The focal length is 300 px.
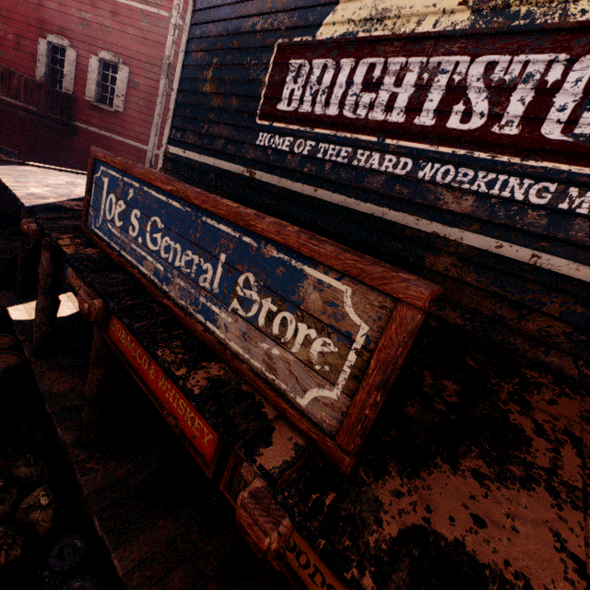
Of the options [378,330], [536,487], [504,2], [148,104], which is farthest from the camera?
[148,104]

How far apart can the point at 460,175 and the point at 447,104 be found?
70 centimetres

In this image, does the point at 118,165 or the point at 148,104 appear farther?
the point at 148,104

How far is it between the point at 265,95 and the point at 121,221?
2.92 meters

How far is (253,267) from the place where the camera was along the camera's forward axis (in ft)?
5.39

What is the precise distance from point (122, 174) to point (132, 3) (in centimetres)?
1125

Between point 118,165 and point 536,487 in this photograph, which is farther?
point 118,165

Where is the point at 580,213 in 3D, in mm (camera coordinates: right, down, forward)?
(2191, -627, 2266)

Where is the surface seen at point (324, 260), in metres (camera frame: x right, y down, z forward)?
(0.13, -0.16, 1.33)

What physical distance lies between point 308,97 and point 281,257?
10.7ft

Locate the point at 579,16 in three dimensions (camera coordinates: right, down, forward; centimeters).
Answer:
(217, -213, 225)

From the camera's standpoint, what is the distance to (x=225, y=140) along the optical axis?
479 cm

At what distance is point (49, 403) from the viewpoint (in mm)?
4352

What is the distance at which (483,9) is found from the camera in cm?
263

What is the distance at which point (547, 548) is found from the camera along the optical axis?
3.80 feet

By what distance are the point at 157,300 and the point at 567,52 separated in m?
3.71

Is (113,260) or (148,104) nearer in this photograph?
(113,260)

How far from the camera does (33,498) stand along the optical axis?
357cm

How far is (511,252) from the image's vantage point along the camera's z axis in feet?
8.29

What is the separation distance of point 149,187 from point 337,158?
2.20m

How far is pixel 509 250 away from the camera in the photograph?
2531 mm

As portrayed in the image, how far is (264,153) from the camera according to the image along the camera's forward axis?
14.0ft

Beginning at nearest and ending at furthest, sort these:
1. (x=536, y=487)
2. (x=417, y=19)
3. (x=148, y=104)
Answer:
(x=536, y=487) → (x=417, y=19) → (x=148, y=104)
